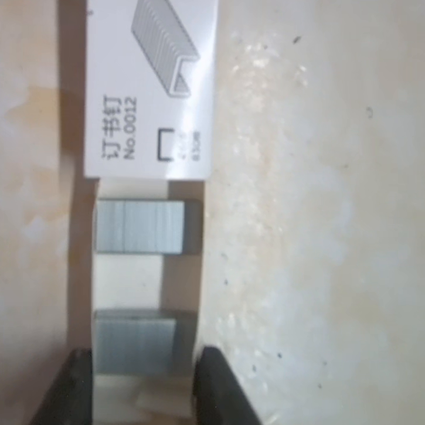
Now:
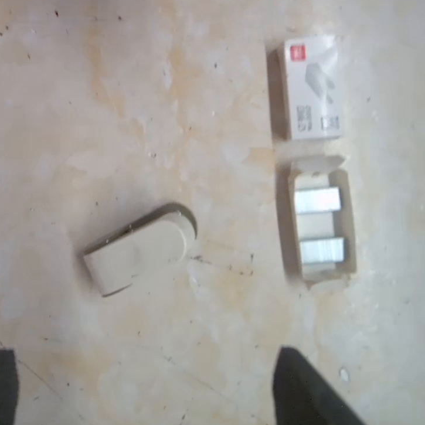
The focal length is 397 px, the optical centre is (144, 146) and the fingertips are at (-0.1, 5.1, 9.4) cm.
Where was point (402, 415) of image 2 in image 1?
out of view
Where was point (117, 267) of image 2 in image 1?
out of view
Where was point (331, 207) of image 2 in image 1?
[164, 247]
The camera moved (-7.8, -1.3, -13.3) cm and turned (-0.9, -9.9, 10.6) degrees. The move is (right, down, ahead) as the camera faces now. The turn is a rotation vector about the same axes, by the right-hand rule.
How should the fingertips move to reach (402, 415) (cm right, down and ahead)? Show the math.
In image 1: out of view, so can't triangulate
Estimated depth: about 22.7 cm
Right of the camera: about 14.8 cm
Down from the camera: about 14.5 cm
Offset = (right, down, depth) - fingertips = (14.8, 14.5, 22.7) - (-0.1, 5.1, 9.4) = (14.9, 9.4, 13.3) cm
Between the fingers? no
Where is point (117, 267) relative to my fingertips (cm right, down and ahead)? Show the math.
In image 1: out of view, so can't triangulate
Estimated depth: about 20.8 cm
Right of the camera: about -1.4 cm
Down from the camera: about 5.9 cm
Offset = (right, down, depth) - fingertips = (-1.4, 5.9, 20.8) - (-0.1, 5.1, 9.4) = (-1.3, 0.8, 11.4) cm
Between the fingers? no
